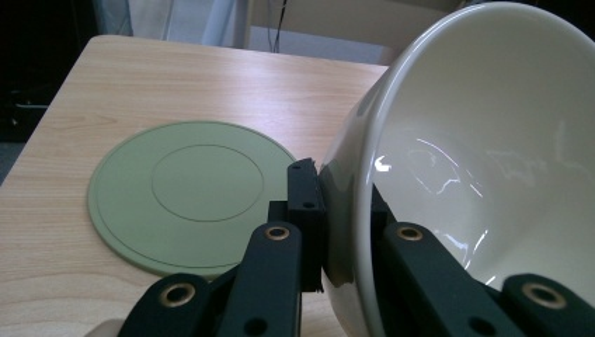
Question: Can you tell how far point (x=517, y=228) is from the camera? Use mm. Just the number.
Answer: 145

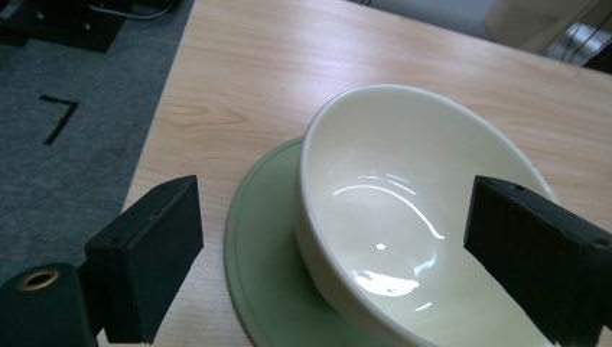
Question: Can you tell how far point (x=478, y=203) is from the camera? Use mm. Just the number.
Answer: 91

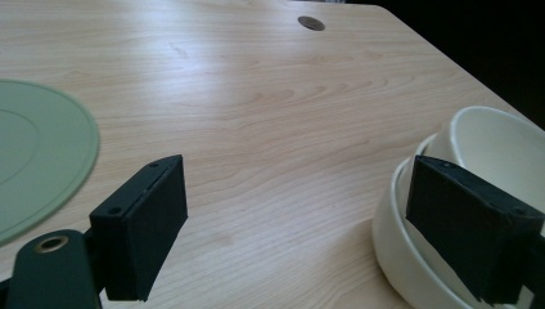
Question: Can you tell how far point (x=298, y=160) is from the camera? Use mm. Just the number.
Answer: 269

